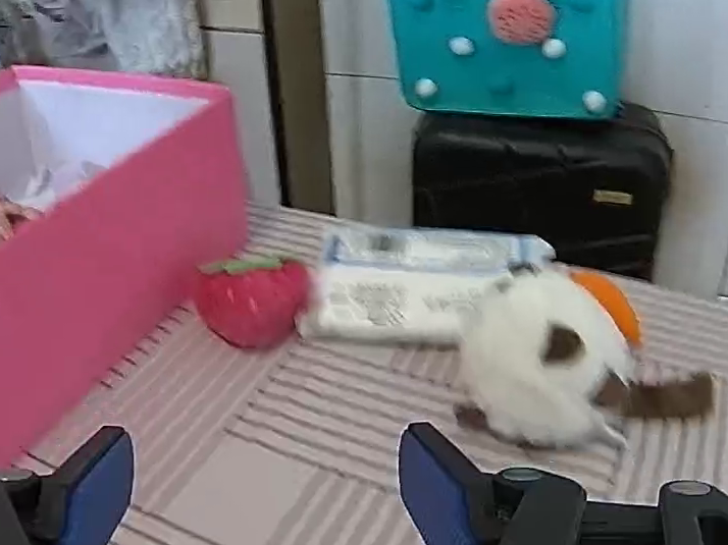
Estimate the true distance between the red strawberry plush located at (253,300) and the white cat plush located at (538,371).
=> 155 mm
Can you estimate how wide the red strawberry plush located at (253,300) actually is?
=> 60 mm
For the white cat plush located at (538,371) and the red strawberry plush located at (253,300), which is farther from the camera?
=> The red strawberry plush
